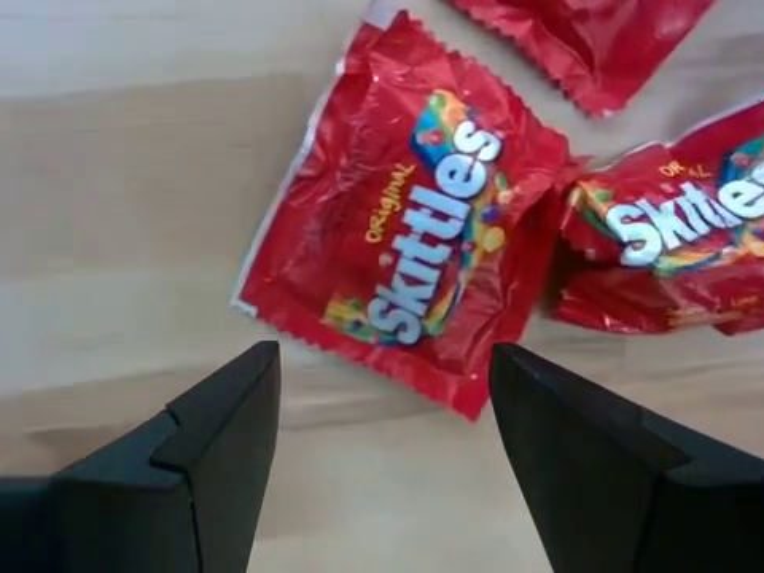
To face the flat red candy packet at pixel (401, 239) head-on, the hand should translate 0 centimeters right and 2 centimeters up.
